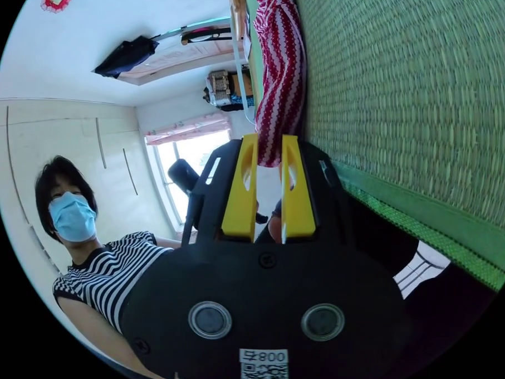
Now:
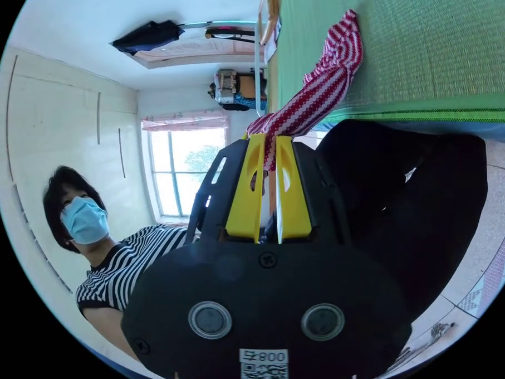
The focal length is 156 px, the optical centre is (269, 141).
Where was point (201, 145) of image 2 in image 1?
[207, 151]
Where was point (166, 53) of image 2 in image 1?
[151, 67]
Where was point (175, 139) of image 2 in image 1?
[180, 148]
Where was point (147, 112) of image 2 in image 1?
[149, 127]
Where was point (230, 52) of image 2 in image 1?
[216, 52]
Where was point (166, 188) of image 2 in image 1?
[180, 198]
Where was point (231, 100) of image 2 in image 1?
[227, 101]
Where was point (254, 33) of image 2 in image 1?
[230, 29]
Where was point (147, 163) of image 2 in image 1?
[157, 175]
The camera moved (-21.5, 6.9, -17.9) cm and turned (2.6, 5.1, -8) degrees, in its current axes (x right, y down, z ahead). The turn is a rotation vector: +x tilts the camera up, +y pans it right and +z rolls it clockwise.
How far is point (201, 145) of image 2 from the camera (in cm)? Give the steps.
Same point in image 1: (207, 151)
Lens distortion: small
Without the rotation = (207, 151) rotated by (-2.6, -5.1, 8) degrees = (189, 149)
Disparity in x = 189 − 201 = -12 px
Pixels from centre = 189 − 269 = -80 px
Depth = (focal length × move right − pixels from centre × move ahead) ÷ disparity = (156 × (-21.5) − (-80) × (-17.9)) ÷ (-12) = (-3354 − 1432) ÷ (-12) = -4786 ÷ (-12) = 398.8 cm
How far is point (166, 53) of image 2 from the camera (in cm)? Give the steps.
Same point in image 1: (151, 67)
Lens distortion: too large to triangulate
Estimated depth ≈ 214.2 cm
